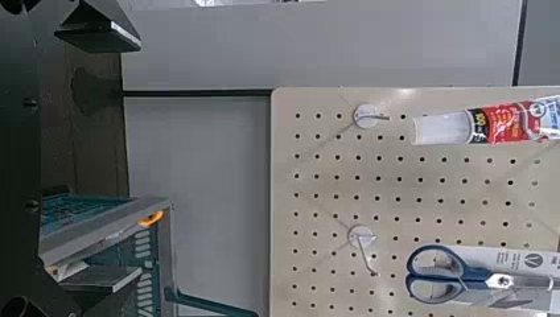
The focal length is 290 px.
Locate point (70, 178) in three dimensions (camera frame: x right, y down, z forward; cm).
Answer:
(-29.6, 2.4, 39.8)

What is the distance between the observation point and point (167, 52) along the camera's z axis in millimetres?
457

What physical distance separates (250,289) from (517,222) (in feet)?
1.357

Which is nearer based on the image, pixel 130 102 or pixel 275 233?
pixel 275 233

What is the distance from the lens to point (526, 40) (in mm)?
397

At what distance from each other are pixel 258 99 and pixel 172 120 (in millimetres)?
148

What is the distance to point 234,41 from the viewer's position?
0.441 metres

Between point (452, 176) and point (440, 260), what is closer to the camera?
point (440, 260)

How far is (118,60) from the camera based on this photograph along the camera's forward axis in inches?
18.23

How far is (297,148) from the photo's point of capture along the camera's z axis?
1.362 feet

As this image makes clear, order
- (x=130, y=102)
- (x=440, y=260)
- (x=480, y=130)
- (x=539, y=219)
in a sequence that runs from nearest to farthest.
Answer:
(x=480, y=130) < (x=440, y=260) < (x=539, y=219) < (x=130, y=102)

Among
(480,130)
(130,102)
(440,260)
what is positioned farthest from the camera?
(130,102)

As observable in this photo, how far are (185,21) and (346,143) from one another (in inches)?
12.31

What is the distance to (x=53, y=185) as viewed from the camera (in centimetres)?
37.0

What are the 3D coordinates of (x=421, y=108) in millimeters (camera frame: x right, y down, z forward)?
(190, -72, 387)

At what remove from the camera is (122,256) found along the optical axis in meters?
0.365

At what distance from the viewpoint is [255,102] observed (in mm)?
447

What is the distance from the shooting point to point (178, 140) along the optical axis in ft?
1.553

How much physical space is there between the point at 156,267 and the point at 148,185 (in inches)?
6.96

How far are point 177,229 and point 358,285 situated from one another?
0.311 meters

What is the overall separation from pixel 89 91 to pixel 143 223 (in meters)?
0.233

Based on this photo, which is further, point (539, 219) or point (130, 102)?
point (130, 102)

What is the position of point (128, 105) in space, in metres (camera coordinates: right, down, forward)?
(-0.257, -0.096, 0.478)
